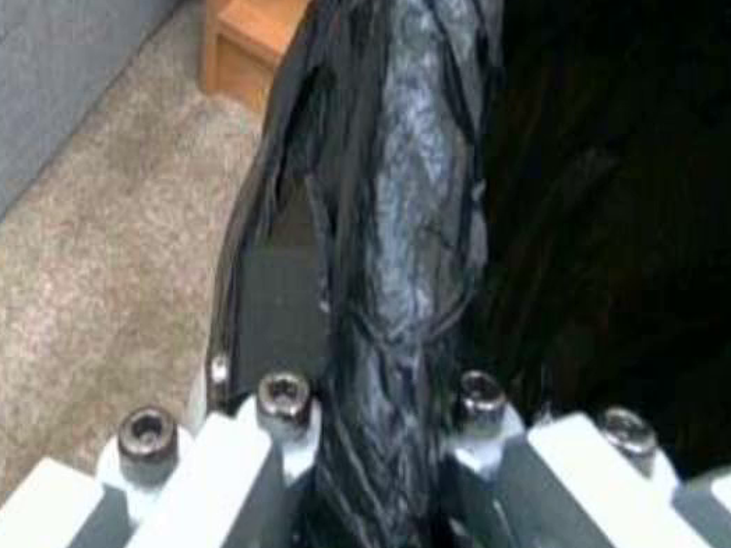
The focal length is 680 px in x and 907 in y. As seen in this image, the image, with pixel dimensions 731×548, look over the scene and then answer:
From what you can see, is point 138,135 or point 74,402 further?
point 138,135

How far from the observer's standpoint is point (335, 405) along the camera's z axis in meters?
0.098

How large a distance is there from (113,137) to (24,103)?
0.370 ft

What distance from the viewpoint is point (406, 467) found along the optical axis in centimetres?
9.4

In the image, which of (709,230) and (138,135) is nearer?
(709,230)

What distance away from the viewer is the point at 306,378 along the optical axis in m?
0.101

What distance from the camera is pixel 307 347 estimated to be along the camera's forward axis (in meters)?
0.105

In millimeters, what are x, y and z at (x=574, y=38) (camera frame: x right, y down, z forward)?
(58, -50, 200)

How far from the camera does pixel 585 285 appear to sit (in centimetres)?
24.7

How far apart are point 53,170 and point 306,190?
1.614 feet

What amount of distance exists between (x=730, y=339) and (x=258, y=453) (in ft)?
0.745

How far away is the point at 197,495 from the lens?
0.080 meters

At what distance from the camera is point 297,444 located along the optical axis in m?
0.097

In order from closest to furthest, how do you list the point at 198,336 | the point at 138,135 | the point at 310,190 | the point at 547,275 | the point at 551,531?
the point at 551,531, the point at 310,190, the point at 547,275, the point at 198,336, the point at 138,135

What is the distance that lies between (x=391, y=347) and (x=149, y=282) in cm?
45.5

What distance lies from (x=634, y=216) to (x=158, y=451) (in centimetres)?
19.4

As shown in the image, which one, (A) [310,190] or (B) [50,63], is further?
(B) [50,63]

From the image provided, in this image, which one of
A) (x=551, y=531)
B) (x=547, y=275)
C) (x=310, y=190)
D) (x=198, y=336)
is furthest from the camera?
(x=198, y=336)

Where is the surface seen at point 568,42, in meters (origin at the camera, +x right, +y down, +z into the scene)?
(0.057, -0.049, 0.200)

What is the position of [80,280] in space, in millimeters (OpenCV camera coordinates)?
(-218, 4, 499)

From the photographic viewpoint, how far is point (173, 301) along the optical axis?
0.516 meters

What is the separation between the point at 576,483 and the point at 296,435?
3.6cm

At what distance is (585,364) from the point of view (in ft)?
0.838
